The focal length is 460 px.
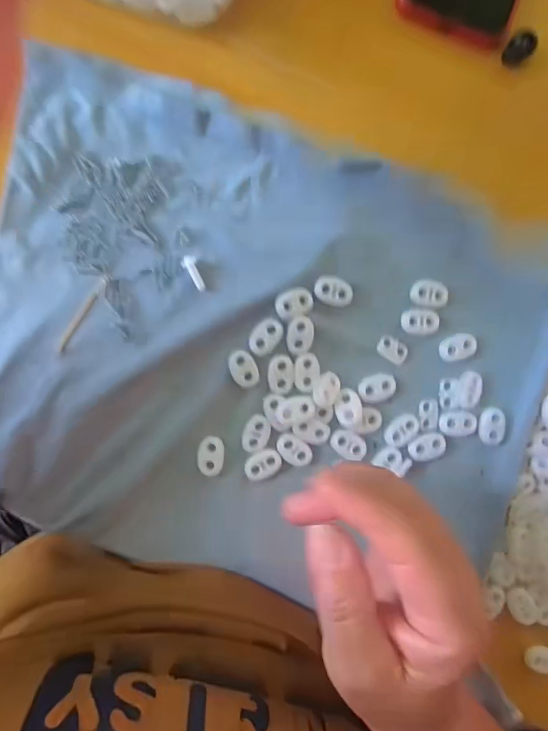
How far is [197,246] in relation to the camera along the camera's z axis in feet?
0.86

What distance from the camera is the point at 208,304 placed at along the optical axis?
0.27m

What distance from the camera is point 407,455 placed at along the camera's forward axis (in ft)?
0.94

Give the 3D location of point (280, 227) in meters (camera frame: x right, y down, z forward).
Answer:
(0.003, -0.081, 0.266)

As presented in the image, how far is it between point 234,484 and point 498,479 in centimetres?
15.9

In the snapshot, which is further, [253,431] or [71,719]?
[253,431]

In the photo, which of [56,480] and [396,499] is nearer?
[396,499]

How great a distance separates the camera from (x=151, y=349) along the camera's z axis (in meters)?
0.26

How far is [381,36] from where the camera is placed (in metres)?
0.26

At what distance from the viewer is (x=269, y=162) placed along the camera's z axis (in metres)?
0.26

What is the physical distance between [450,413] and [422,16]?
0.23m

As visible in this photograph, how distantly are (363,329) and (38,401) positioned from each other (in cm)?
19.2

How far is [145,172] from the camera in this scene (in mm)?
252

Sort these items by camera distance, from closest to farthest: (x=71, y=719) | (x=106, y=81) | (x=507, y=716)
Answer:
(x=71, y=719), (x=106, y=81), (x=507, y=716)

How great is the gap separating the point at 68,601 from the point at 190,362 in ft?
0.51

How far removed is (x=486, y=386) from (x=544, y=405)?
35 millimetres

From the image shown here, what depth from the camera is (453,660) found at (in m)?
0.18

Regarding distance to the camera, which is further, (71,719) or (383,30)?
(383,30)

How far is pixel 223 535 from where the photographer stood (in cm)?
27.7

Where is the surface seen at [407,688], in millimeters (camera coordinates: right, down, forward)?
(49, 119, 183)

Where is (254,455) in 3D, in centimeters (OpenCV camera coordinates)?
(-1.2, 5.2, 27.4)

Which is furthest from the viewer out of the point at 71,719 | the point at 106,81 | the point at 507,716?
the point at 507,716

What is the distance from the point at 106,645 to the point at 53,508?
0.08 metres
